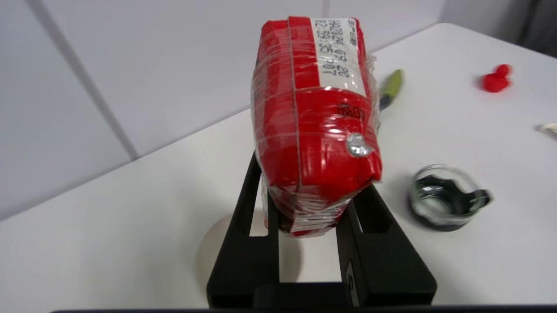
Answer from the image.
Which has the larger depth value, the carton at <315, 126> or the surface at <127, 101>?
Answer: The surface at <127, 101>
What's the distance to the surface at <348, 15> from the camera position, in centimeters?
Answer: 55.3 centimeters
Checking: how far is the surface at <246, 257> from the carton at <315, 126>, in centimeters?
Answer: 3.8 centimeters
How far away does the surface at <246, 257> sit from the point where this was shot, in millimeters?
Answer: 72 millimeters
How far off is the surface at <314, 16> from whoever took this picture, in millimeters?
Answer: 505 millimeters
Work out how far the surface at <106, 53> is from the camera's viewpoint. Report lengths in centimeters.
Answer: 35.6 centimeters
